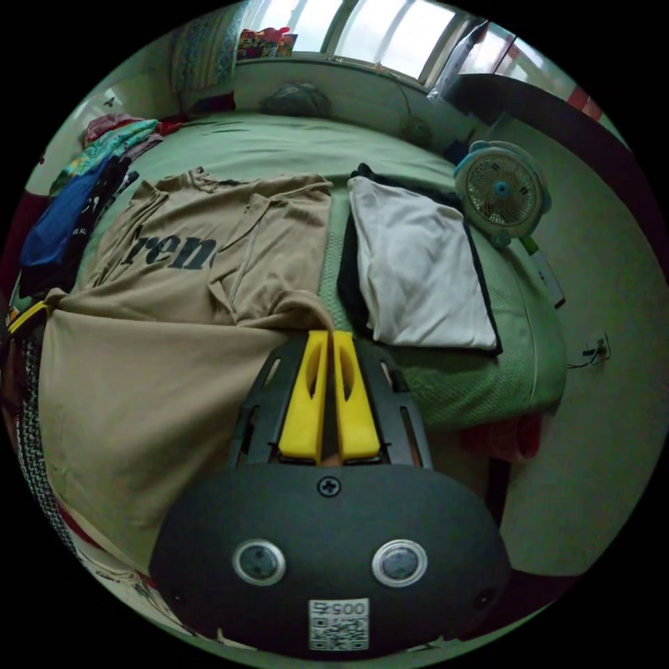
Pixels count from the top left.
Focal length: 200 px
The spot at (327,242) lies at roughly 30 centimeters from the camera.
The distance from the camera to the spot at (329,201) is 33 centimeters.
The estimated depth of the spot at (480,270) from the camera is 35 centimeters.
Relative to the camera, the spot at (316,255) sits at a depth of 28 centimeters.
